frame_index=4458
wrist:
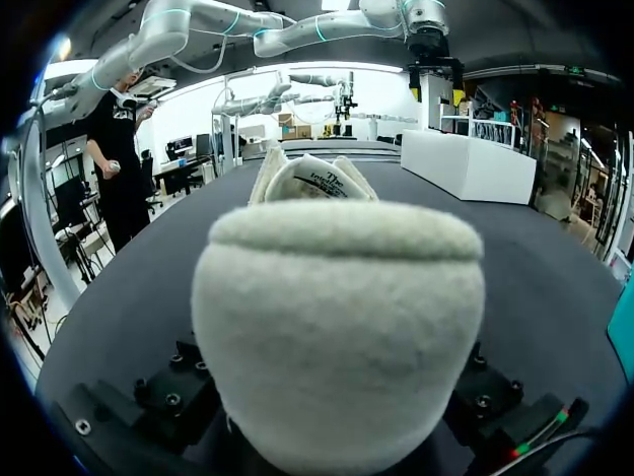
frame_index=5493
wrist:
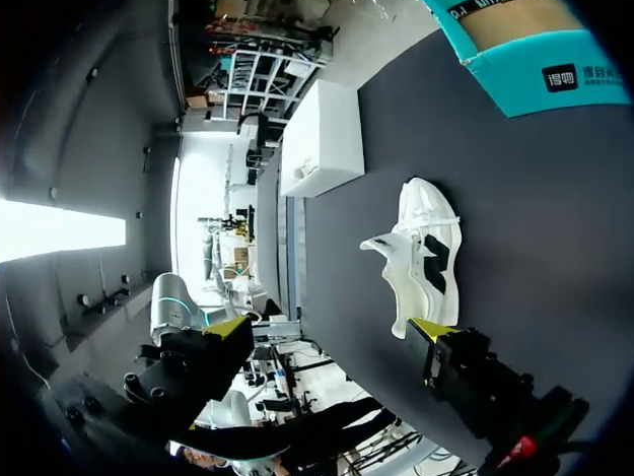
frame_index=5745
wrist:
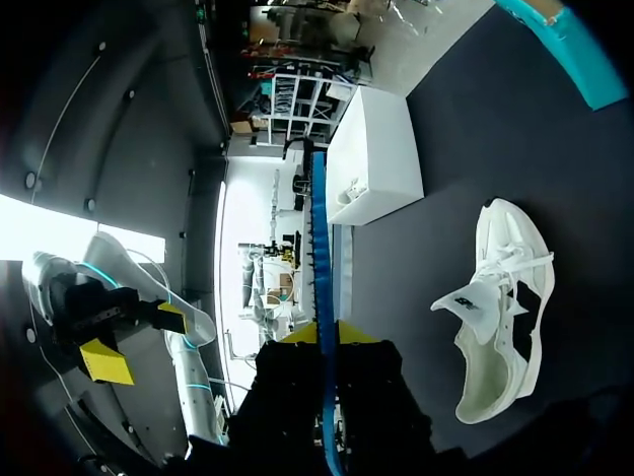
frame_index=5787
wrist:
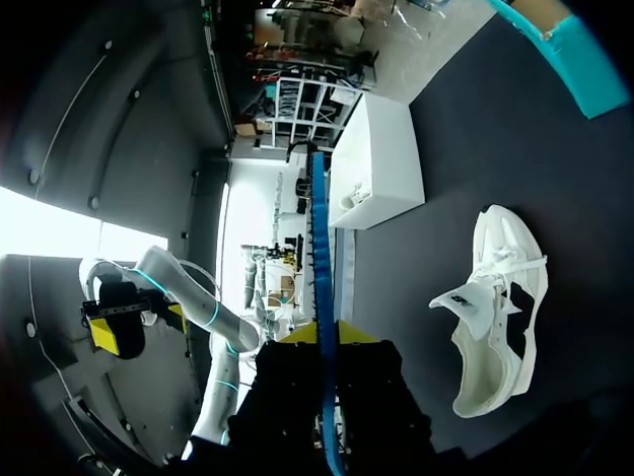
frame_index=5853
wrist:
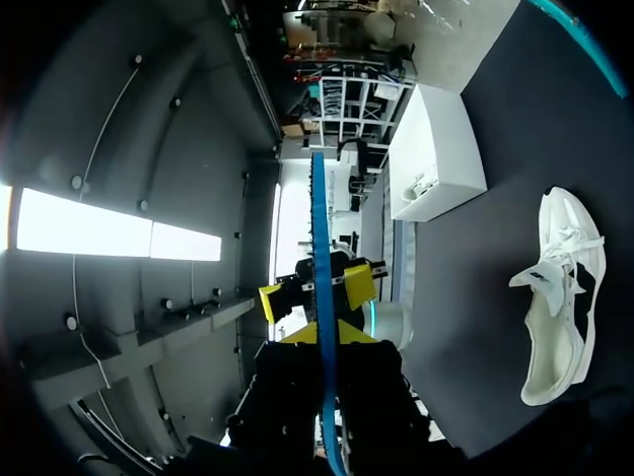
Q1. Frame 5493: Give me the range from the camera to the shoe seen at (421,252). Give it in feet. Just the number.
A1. 1.0

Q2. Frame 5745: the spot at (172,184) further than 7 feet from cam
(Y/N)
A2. Y

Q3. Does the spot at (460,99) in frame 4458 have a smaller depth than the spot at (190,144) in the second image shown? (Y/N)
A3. Y

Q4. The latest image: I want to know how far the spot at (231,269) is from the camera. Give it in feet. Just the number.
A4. 15.0

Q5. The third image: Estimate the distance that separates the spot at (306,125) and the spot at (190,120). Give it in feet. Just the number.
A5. 8.5

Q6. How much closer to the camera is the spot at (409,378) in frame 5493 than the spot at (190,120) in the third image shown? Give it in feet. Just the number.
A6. 9.4

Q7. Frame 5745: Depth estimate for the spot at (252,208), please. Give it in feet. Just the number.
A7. 15.5

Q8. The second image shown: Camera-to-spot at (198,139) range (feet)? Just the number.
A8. 13.4

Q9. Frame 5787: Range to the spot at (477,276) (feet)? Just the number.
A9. 0.6

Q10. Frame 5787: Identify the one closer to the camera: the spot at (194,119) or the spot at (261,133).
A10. spot at (194,119)

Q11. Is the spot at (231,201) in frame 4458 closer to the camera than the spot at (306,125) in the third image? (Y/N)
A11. Y

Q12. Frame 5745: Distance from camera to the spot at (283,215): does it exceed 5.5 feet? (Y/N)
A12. Y

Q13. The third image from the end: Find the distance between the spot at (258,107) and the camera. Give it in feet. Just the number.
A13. 10.2

